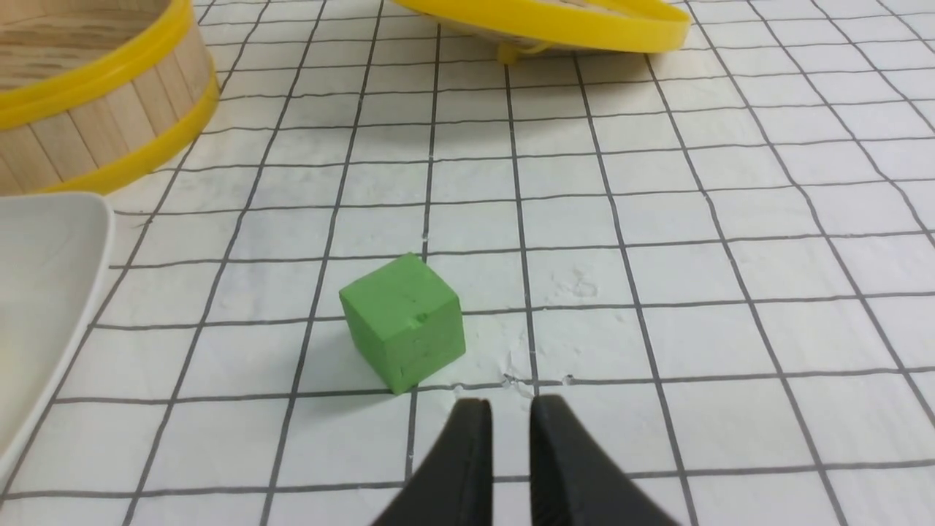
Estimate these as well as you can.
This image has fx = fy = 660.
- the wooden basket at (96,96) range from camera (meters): 0.339
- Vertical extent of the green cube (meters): 0.036
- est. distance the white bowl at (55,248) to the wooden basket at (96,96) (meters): 0.082
